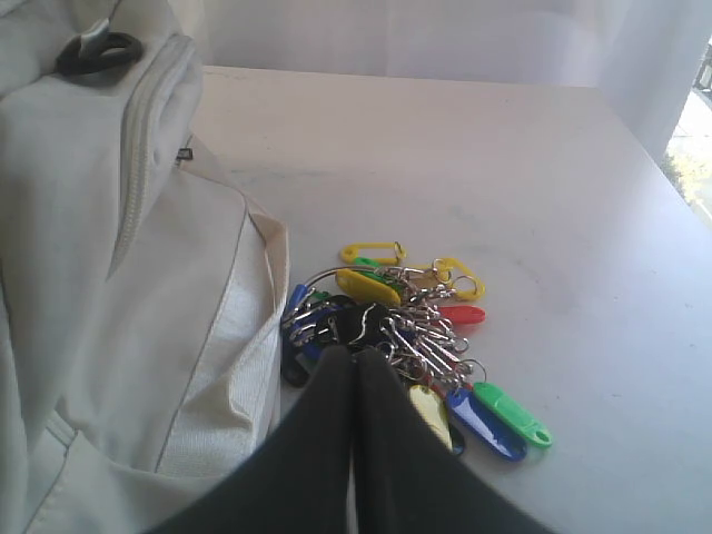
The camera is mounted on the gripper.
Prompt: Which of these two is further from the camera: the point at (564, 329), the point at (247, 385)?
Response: point at (564, 329)

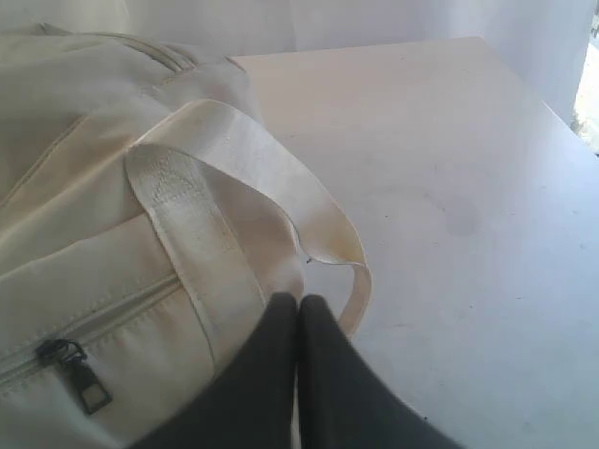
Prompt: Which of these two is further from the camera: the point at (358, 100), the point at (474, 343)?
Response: point at (358, 100)

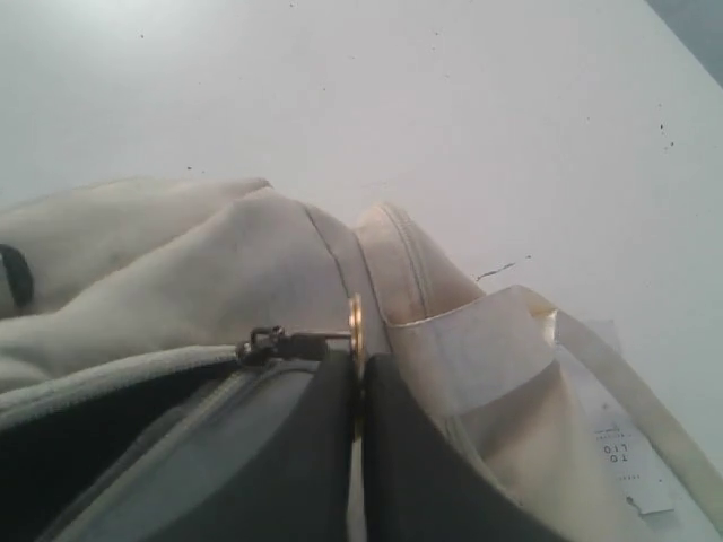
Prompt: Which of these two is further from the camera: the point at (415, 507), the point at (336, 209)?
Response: point at (336, 209)

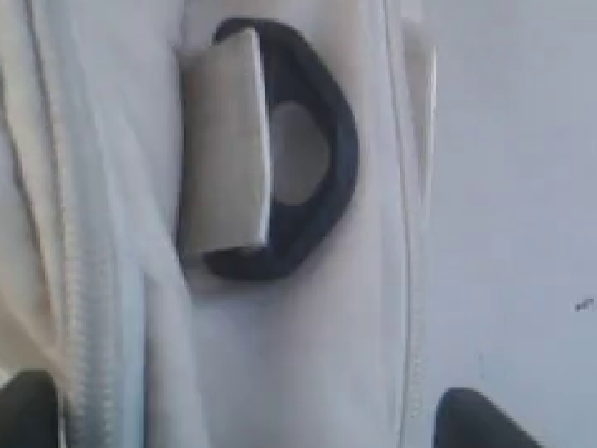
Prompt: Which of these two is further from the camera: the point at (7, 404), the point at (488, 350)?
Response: point at (488, 350)

